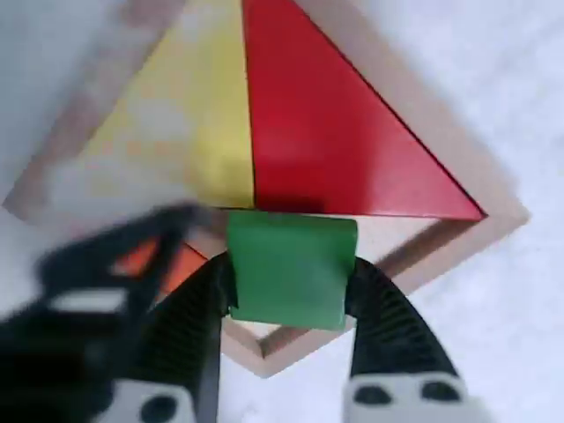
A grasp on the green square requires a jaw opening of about 3.4cm.
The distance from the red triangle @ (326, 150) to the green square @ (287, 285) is 4.0cm.
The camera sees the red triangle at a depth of 10.6cm.
